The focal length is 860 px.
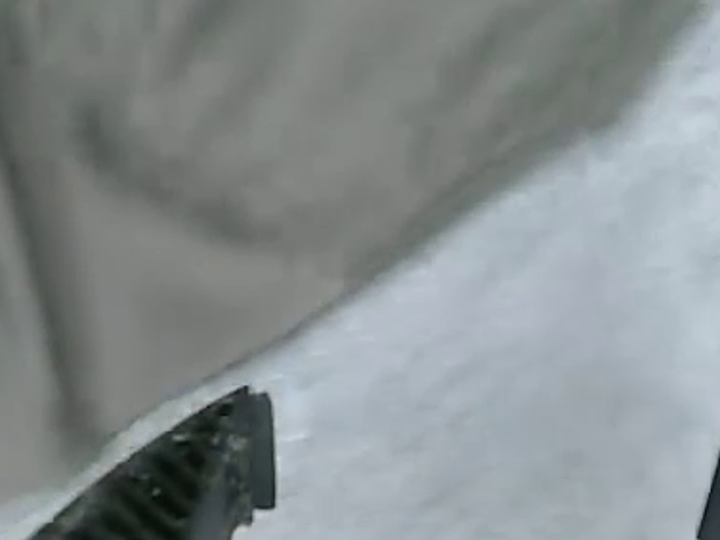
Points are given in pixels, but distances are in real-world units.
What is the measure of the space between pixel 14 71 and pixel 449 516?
0.164m

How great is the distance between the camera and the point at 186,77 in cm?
20.6

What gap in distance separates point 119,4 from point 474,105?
92 mm

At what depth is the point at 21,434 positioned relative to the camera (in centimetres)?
20.7

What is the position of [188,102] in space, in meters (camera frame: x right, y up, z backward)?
(-0.041, 0.040, -0.207)

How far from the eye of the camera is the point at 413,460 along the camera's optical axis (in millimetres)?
242

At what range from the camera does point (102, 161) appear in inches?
8.00

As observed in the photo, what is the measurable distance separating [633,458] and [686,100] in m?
0.107

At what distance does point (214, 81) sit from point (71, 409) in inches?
3.43

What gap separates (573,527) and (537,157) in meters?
0.113

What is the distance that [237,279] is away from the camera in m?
0.218

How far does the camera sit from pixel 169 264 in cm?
21.2

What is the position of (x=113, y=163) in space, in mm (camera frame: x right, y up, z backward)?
(-58, 25, -204)

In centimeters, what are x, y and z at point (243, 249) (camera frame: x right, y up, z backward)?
(-2.9, 0.5, -21.7)

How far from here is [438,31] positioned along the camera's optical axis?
224 mm

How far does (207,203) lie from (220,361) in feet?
0.133

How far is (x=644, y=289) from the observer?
256mm

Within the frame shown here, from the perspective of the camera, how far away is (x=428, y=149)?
22.8 cm
